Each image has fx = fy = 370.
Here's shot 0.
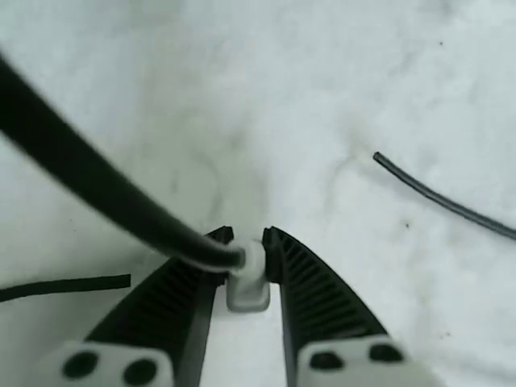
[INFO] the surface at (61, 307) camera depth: 15.8 cm
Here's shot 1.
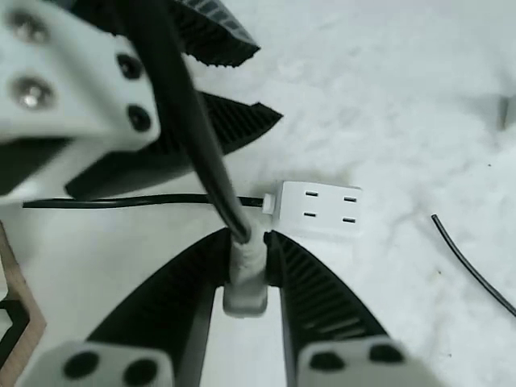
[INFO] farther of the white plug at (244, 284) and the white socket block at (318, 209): the white socket block
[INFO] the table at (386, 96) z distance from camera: 24.9 cm
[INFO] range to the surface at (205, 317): 10.3 cm
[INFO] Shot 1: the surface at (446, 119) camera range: 24.6 cm
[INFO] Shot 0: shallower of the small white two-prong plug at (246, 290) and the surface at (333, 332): the surface at (333, 332)
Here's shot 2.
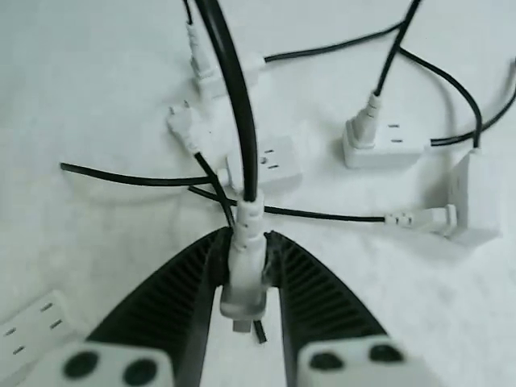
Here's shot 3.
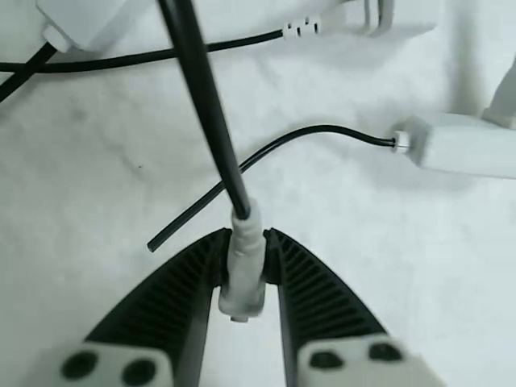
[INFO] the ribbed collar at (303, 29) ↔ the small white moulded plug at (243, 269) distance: 9.9 cm
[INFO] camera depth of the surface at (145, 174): 18.0 cm
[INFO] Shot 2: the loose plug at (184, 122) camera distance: 26.6 cm
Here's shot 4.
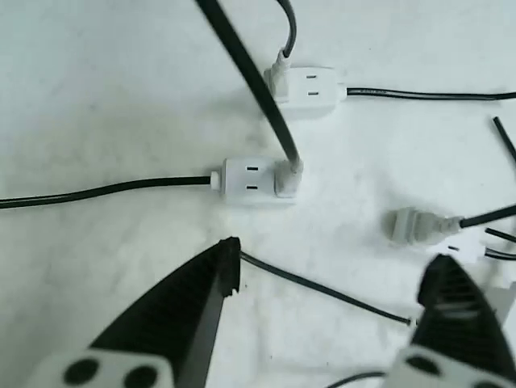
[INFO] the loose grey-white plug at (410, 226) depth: 21.2 cm
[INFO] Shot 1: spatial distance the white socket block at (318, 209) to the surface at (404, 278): 6.2 cm
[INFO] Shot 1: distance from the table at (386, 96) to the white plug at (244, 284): 18.5 cm
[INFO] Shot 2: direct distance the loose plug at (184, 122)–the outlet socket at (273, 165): 7.9 cm
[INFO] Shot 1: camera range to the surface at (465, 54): 26.6 cm
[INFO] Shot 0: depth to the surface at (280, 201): 16.0 cm
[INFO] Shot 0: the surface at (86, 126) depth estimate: 15.8 cm
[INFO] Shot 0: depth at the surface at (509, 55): 15.5 cm
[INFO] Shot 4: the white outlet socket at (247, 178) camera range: 22.3 cm
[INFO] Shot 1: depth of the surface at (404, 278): 20.9 cm
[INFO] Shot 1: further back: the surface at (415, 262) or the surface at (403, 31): the surface at (403, 31)
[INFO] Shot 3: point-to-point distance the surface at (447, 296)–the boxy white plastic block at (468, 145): 8.6 cm
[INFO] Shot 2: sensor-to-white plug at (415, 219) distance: 21.3 cm
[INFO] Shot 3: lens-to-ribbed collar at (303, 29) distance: 14.9 cm
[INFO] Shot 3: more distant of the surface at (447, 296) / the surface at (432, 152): the surface at (447, 296)
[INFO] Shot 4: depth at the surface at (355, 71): 24.9 cm
